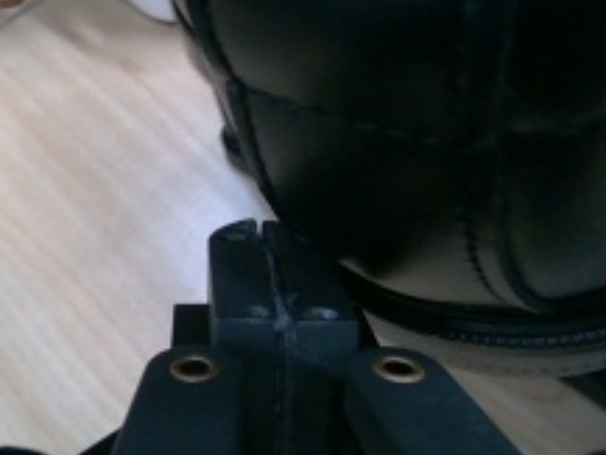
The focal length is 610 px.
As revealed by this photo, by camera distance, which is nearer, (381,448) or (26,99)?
(381,448)

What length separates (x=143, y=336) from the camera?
242 millimetres

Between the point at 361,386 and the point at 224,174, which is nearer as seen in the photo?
the point at 361,386

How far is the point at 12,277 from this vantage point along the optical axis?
262 millimetres

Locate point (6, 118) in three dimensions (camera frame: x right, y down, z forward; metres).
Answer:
(-0.160, -0.059, 0.310)

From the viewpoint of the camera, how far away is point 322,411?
0.082 m

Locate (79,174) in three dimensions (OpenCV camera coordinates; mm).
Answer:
(-110, -26, 286)

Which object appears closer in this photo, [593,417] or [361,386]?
[361,386]

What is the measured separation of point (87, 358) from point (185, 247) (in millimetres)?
63

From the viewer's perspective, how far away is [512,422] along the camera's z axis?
0.216 m

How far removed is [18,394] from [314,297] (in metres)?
0.201

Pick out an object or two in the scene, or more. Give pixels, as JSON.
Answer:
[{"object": "black shoe", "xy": [512, 115]}]

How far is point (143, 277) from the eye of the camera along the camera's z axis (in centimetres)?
25.6

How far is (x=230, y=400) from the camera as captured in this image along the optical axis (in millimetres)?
66

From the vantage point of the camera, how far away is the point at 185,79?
30.7 centimetres

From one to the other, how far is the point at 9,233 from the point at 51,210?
2.3 centimetres

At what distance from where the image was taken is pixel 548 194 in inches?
2.78
